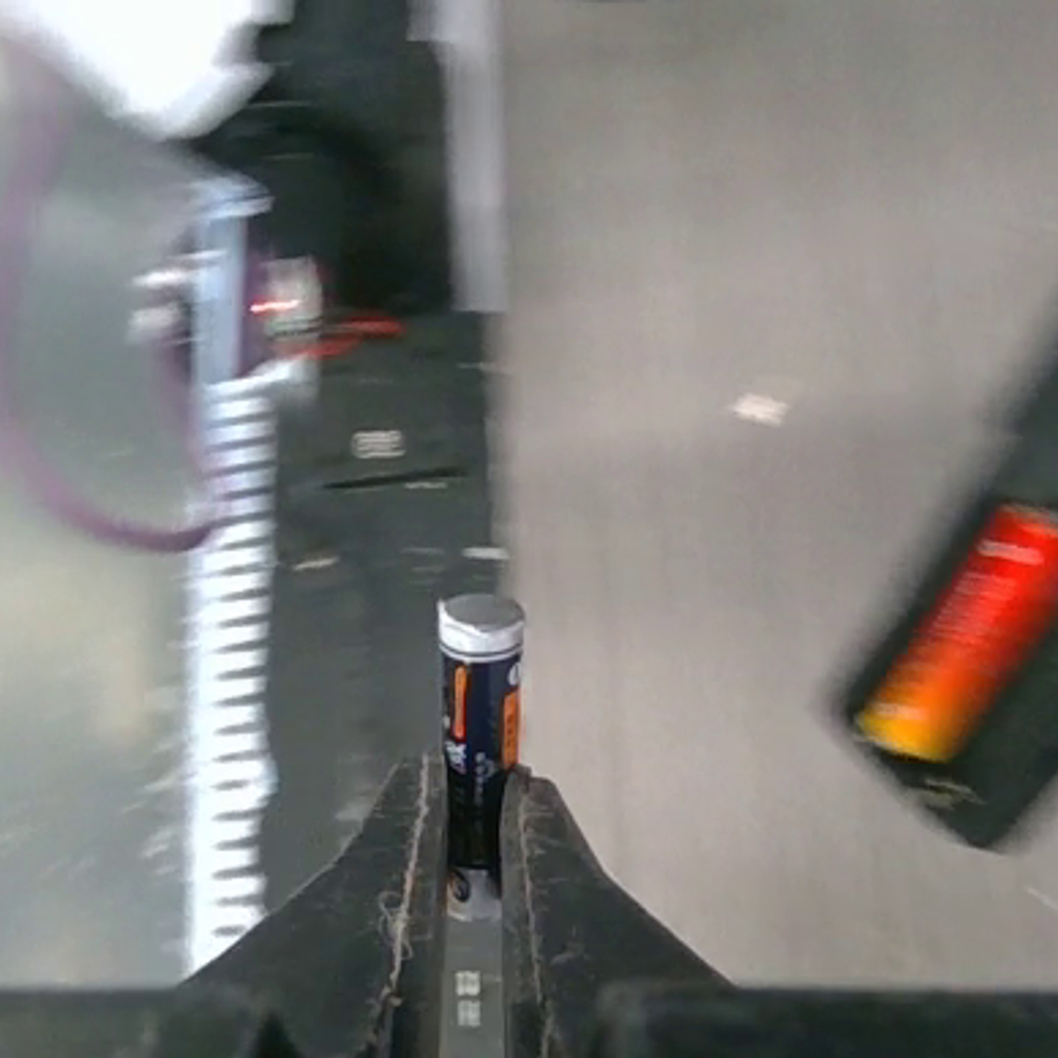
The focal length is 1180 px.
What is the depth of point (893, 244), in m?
0.44
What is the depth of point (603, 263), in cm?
47.5
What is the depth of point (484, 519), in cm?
46.0
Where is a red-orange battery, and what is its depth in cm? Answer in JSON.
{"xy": [996, 612], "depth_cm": 16.5}
